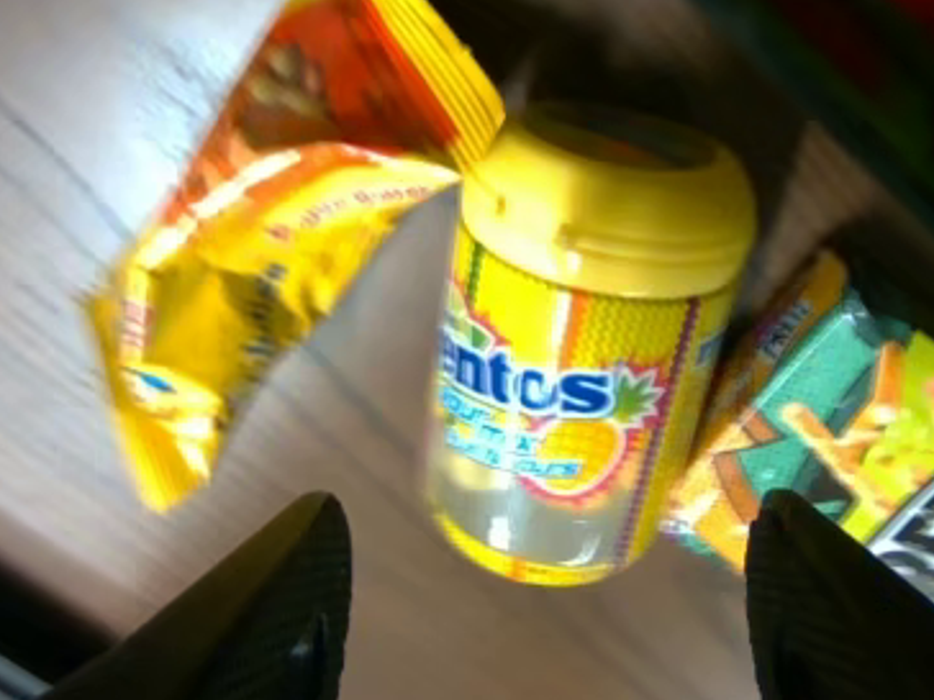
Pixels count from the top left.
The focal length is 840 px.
Prompt: From the camera's view, to which side is the yellow packet at 280,242 displaced from the gripper, left or right?
Response: left

Prompt: Should a rope on the yellow packet at 280,242 be pulled leftwards to centre it in the frame?
Response: no

